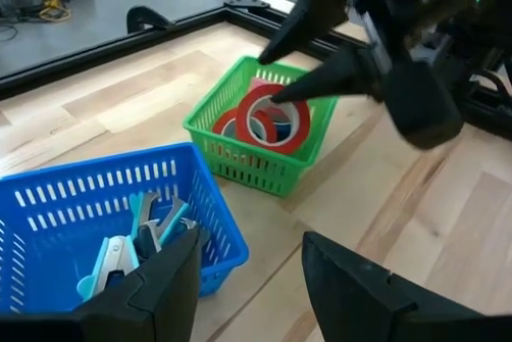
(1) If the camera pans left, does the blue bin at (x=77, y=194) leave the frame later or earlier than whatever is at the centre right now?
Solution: later
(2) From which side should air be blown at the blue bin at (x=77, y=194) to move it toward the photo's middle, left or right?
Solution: left
